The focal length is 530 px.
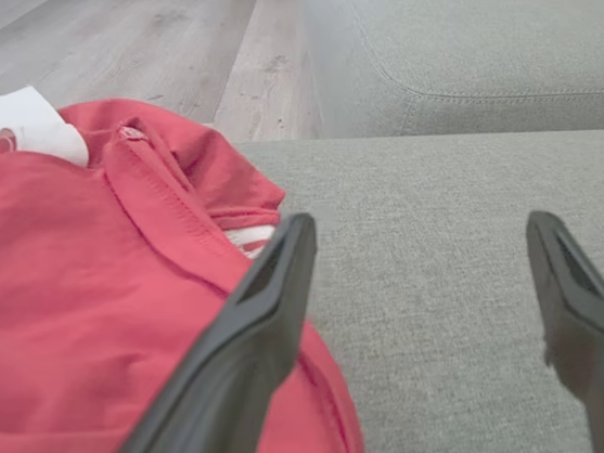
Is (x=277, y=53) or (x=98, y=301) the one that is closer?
(x=98, y=301)

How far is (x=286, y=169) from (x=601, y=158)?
18.9 cm

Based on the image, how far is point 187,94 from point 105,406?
1.252 m

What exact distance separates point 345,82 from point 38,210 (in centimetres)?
50.0

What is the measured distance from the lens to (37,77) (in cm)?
142.7

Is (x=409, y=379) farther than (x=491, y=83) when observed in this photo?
No

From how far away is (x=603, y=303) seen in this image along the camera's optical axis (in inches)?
2.94

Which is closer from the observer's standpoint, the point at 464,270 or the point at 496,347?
the point at 496,347

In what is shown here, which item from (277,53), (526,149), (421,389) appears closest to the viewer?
(421,389)

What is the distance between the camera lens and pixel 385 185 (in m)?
0.276

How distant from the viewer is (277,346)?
0.083 meters

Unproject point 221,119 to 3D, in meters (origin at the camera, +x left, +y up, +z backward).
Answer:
(0.169, 0.233, -1.199)

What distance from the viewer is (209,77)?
1.402 m

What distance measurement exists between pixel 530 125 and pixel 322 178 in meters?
0.297

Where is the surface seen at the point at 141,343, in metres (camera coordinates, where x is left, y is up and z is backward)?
(0.041, -0.031, -0.154)

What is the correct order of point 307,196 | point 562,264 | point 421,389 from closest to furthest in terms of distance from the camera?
point 562,264
point 421,389
point 307,196

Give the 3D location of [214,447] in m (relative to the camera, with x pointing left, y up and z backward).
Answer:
(0.010, -0.026, -0.067)

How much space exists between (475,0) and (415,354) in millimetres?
601

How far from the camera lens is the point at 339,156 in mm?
318

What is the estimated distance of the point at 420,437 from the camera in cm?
15.5

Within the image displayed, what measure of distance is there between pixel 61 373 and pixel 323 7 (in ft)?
2.791

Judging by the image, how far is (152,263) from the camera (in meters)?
0.192

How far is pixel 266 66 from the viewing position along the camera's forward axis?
1459mm
